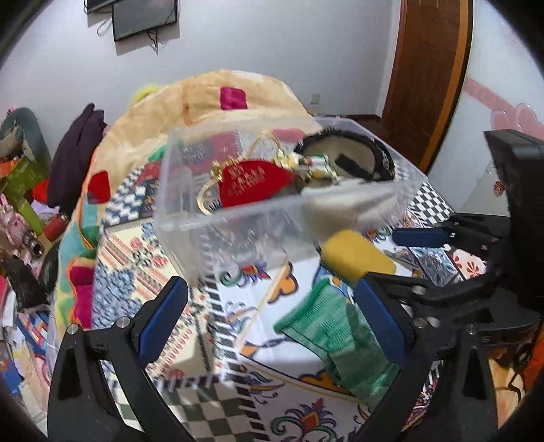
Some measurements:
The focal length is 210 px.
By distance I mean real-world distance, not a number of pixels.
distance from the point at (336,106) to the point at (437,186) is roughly 117.3 centimeters
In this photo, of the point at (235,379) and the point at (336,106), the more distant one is the point at (336,106).
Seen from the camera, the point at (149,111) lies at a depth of 48.5 centimeters.
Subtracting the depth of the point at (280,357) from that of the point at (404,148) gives 156.4 centimeters.
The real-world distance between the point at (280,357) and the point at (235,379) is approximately 3.7 centimeters.
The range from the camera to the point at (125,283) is 15.7 centimeters.
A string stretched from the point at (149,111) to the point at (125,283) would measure 55.3 centimeters.
